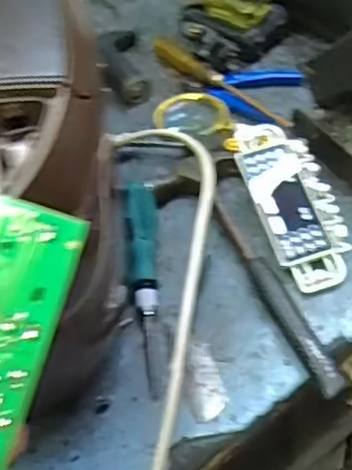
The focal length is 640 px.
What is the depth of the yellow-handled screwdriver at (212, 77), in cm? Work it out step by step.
Opposite edges: (153, 41), (283, 127)
Physical size parallel to the image plane ≈ 16.0 cm
Size in the image = √((283 - 153)² + (127 - 41)²) = 156 px
Distance = focal length × physical size / size in the image = 640 × 16.0 / 156 = 65.6 cm
